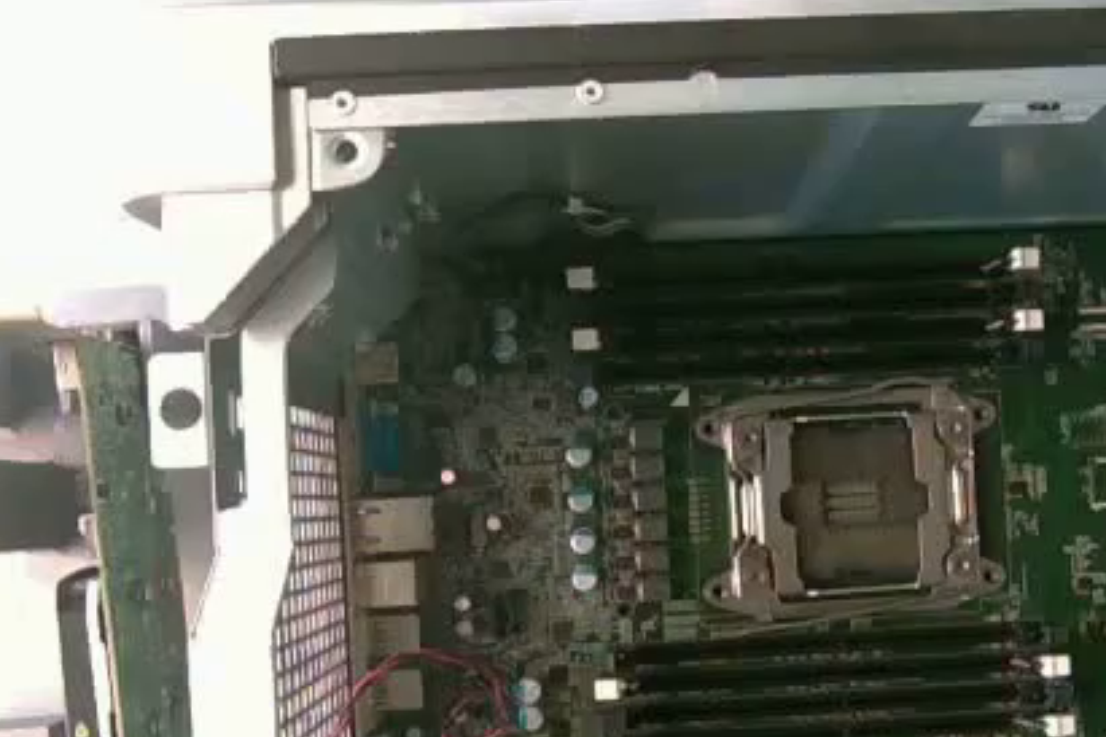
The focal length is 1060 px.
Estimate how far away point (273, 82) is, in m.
0.211
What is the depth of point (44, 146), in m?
0.379
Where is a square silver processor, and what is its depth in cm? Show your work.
Location: (851, 482)
Edges: (732, 507), (971, 492)
Size in the image = √((971 - 732)² + (507 - 492)²) = 239 px
Real size ≈ 8.2 cm
Depth = focal length × real size / size in the image = 1060 × 8.2 / 239 = 36.4 cm
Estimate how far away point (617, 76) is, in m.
0.215
